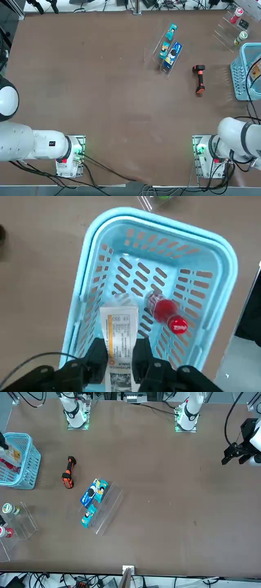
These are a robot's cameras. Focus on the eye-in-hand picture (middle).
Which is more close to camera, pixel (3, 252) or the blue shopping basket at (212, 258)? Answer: The blue shopping basket at (212, 258)
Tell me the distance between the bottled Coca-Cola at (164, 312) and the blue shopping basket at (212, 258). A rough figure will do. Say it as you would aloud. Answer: Twelve centimetres
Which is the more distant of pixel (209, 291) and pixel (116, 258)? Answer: Pixel (116, 258)
